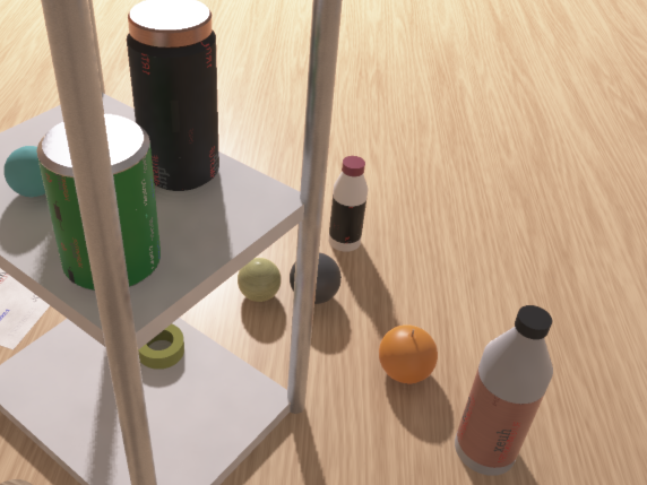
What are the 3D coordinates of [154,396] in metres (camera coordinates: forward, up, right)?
(0.781, -0.170, -0.187)

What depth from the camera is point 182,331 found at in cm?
85.4

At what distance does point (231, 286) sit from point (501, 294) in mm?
360

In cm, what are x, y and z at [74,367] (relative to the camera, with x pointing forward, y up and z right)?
(80.1, -14.3, -28.4)

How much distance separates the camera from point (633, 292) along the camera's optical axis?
99.5 centimetres

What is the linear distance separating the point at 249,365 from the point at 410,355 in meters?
0.18

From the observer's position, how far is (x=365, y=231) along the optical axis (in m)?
1.05

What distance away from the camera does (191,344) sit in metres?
0.84

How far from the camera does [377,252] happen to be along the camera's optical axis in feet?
3.34

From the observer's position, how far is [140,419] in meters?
0.52

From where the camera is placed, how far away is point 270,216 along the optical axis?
1.944 feet

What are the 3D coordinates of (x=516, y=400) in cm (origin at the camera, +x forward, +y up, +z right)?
(68.1, -14.7, 17.9)

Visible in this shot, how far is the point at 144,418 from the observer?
526 millimetres

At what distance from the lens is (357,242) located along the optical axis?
101.3cm
